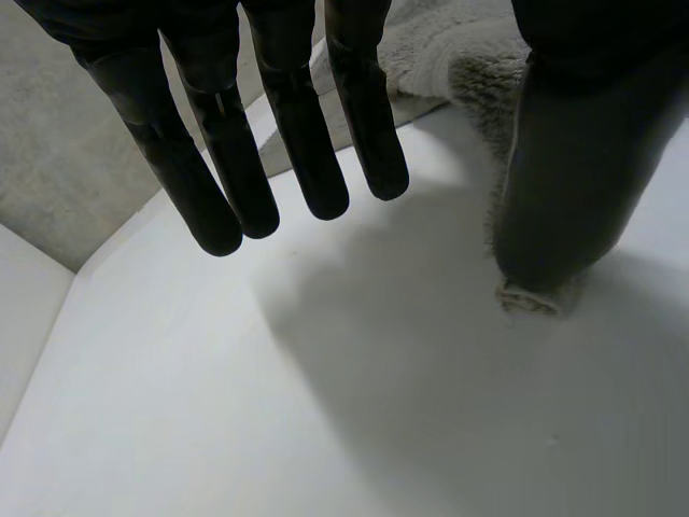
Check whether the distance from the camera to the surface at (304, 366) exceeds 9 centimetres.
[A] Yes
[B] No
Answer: A
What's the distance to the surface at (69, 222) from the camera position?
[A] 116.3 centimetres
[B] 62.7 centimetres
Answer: B
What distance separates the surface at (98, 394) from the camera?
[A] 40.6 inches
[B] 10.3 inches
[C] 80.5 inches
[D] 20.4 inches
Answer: B
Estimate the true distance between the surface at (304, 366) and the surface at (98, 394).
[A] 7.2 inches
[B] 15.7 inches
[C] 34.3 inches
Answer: A
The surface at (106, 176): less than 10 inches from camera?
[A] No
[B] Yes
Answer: A
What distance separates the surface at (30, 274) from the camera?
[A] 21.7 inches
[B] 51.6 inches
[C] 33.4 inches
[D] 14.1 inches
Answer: A
